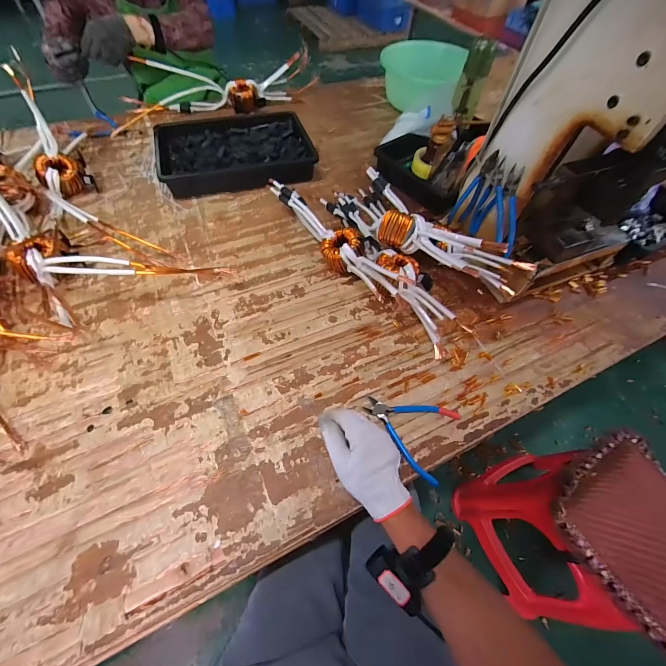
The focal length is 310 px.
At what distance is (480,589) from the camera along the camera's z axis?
339mm

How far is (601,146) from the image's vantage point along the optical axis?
0.586 meters

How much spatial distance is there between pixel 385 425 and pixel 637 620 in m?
0.670

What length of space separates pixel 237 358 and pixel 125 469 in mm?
219

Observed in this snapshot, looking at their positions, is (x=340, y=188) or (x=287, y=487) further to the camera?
(x=340, y=188)

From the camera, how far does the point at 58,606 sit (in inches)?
13.76

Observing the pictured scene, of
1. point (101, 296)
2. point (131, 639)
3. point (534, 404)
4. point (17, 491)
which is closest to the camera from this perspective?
point (131, 639)

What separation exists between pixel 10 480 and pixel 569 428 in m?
1.812

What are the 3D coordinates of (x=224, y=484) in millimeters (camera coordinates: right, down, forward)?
(-150, 209, 424)

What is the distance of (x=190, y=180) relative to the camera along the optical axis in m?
0.733

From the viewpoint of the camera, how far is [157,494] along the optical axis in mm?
416

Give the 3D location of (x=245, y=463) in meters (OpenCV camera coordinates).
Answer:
(-0.125, 0.187, 0.440)

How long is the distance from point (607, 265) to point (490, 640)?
75.9 centimetres

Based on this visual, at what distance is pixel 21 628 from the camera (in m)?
0.338

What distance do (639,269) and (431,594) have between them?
0.813 metres

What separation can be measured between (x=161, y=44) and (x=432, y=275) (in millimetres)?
995

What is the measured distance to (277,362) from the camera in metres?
0.530

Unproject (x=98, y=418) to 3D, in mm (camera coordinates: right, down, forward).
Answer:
(-357, 130, 466)

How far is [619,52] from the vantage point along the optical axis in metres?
0.368

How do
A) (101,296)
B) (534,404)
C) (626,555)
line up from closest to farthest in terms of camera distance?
(534,404) < (101,296) < (626,555)

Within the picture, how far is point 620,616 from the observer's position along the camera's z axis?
0.623 meters

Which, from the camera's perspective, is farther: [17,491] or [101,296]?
[101,296]

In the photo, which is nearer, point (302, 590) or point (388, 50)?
point (302, 590)
